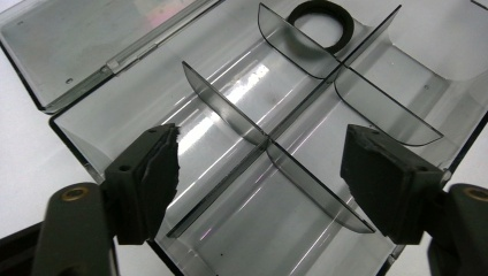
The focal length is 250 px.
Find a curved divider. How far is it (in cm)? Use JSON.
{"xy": [294, 46], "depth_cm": 14.8}
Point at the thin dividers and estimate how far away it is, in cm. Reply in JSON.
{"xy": [253, 130], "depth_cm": 12.0}
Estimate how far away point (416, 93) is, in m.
0.154
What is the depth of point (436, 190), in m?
0.062
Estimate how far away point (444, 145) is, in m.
0.142
